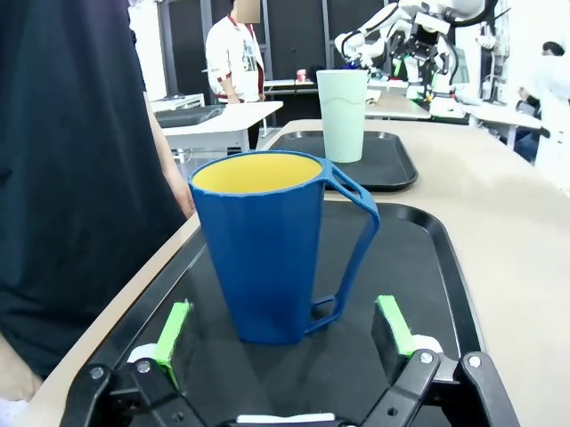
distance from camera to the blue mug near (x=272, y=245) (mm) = 163
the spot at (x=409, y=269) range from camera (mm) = 269
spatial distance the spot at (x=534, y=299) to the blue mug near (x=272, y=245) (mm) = 238
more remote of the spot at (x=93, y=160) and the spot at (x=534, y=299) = spot at (x=93, y=160)
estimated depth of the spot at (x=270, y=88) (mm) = 4260
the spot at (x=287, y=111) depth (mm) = 4489
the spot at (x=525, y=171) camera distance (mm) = 502
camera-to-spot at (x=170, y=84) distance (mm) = 4939
